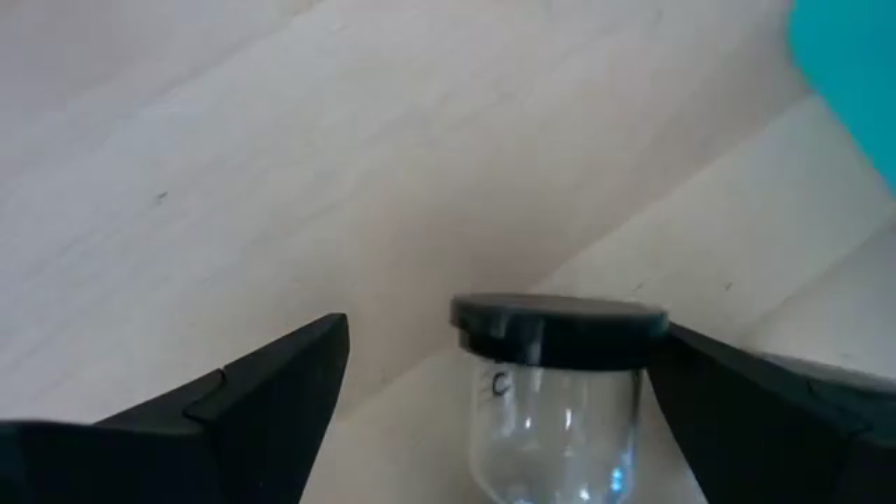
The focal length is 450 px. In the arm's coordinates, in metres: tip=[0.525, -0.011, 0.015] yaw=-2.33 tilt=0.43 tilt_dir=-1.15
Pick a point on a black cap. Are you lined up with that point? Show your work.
Black cap: pixel (560, 315)
Where the gripper would land: (494, 335)
Error right in the image ≈ 0.006 m
Error up in the image ≈ 0.007 m
Image right, in the arm's axes = (cos(yaw), sin(yaw)) = (cos(-2.33), sin(-2.33)) = (-0.688, -0.725)
Image up, in the arm's axes = (-sin(yaw), cos(yaw)) = (0.725, -0.688)
Move = error right × image right + error up × image up = 0.006 × (-0.688, -0.725) + 0.007 × (0.725, -0.688) = (0.001, -0.009) m
Goal = tip + move = (0.525, -0.011) + (0.001, -0.009) = (0.526, -0.020) m
Length of the move = √(0.001² + (-0.009)²) = 0.009 m
Lined up (within 0.02 m)? 0.009 < 0.02, so yes
